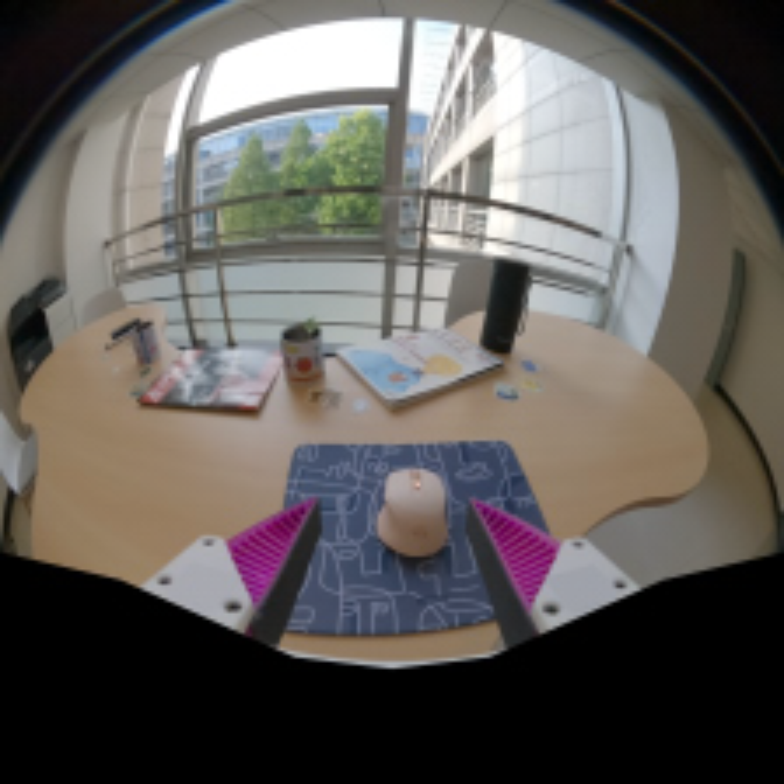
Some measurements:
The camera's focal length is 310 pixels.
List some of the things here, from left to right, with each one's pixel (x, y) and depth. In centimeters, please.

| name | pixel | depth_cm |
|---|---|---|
| pen holder | [145, 341] | 52.3 |
| red and grey magazine | [208, 379] | 50.3 |
| small potted plant | [299, 344] | 47.5 |
| dark blue mouse pad | [351, 582] | 25.0 |
| beige computer mouse | [414, 516] | 27.5 |
| white chair | [470, 285] | 129.9 |
| small sticker | [502, 390] | 54.4 |
| black cylindrical bottle | [512, 281] | 58.8 |

